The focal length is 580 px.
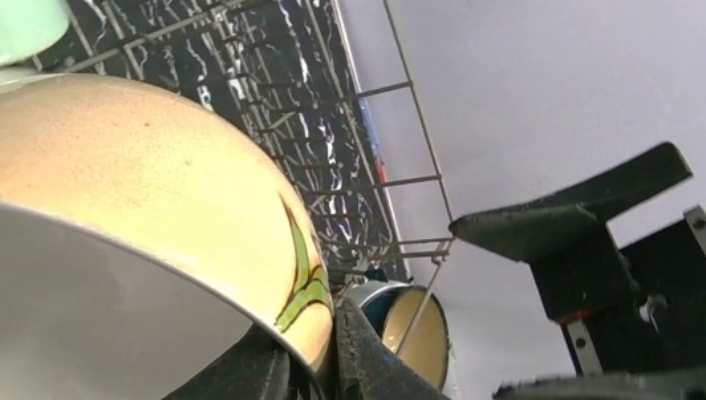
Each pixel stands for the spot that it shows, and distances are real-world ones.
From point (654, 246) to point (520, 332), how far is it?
59.7 centimetres

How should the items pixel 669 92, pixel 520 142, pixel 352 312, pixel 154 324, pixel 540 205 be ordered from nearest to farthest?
pixel 352 312 < pixel 154 324 < pixel 540 205 < pixel 669 92 < pixel 520 142

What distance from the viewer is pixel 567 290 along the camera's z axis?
1.066 feet

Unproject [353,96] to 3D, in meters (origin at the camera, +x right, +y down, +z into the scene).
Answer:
(0.000, -0.132, 0.746)

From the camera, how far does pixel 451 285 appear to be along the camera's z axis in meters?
0.889

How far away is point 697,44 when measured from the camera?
646mm

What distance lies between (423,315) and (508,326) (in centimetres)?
40.1

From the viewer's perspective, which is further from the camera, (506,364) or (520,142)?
(506,364)

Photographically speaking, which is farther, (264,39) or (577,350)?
(264,39)

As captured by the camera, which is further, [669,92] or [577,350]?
[669,92]

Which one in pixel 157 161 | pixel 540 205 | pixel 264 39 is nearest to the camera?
pixel 157 161

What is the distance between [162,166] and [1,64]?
0.174m

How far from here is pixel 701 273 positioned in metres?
0.293

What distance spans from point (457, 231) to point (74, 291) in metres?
0.199

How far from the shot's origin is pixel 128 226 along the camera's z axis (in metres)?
0.084

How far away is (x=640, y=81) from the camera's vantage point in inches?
26.82

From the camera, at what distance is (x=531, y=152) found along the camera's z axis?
2.497 feet

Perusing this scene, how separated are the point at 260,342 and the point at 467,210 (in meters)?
0.748

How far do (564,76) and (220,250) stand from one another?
69.6 cm

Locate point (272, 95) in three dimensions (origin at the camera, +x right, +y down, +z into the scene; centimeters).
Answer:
(-8.4, -10.8, 59.8)

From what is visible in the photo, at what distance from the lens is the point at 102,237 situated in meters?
0.082

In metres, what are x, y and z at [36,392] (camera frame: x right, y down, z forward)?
(-0.091, 0.055, 0.157)

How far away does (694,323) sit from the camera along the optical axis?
280 mm
